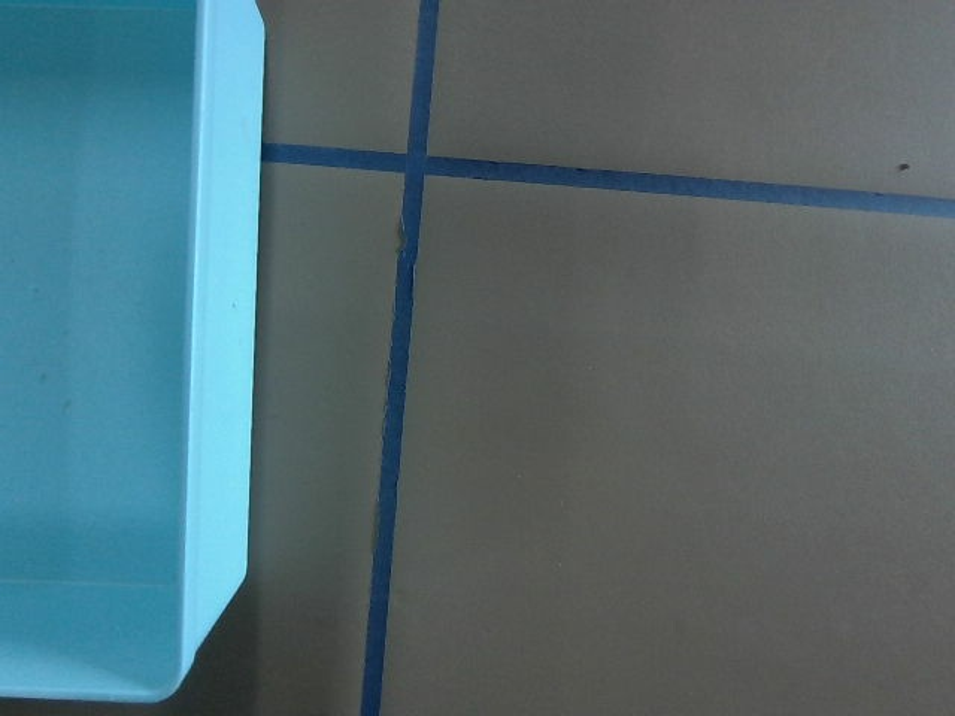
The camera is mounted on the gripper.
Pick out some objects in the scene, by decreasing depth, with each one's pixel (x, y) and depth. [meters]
1. blue tape: [373, 630], 0.368 m
2. blue tape: [436, 166], 0.368 m
3. blue tape: [272, 152], 0.365 m
4. light blue plastic bin: [130, 130], 0.362 m

